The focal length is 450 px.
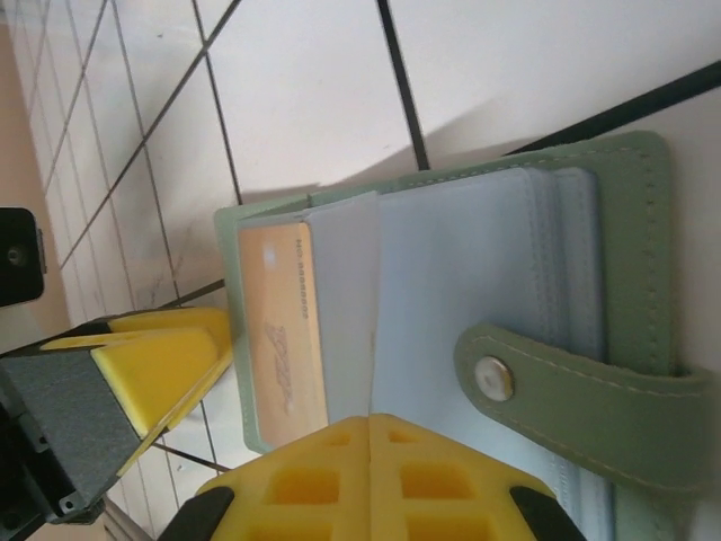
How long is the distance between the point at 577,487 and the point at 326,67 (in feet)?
0.426

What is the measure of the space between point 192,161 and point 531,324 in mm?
190

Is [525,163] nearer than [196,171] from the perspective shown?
Yes

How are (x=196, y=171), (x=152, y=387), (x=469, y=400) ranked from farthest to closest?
(x=196, y=171) → (x=152, y=387) → (x=469, y=400)

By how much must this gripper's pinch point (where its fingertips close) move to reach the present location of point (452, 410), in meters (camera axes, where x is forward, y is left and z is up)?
(0.013, -0.020, 0.002)

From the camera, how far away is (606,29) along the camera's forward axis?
0.263 ft

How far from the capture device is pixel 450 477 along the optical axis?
7.0 cm

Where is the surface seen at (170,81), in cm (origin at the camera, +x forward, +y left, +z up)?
(22.6, 9.7, 9.9)

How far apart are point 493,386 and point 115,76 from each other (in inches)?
12.36

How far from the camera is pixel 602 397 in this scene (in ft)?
0.254

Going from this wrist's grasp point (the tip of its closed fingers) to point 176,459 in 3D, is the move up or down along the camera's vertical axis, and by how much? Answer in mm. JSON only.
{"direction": "down", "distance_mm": 98}

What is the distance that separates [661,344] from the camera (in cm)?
7.8

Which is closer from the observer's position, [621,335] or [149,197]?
[621,335]

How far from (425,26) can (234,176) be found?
4.32 inches

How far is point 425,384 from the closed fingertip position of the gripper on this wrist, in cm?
2.4

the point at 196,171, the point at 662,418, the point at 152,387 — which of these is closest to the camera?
the point at 662,418

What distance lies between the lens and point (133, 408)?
150 millimetres

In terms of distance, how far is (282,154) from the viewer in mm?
162

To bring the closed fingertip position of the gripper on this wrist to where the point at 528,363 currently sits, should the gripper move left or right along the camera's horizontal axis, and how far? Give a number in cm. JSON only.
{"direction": "right", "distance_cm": 3.1}

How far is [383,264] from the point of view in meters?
0.118

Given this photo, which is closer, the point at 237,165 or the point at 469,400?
the point at 469,400

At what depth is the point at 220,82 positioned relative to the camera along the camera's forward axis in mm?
189

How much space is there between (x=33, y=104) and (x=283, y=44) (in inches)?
21.73

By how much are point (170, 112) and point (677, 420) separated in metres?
0.246

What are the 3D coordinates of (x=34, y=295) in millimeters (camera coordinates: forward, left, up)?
(198, 146, -9)

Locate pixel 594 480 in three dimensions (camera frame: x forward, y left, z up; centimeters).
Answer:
(8.5, -4.5, -4.0)

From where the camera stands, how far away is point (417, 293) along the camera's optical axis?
11.0cm
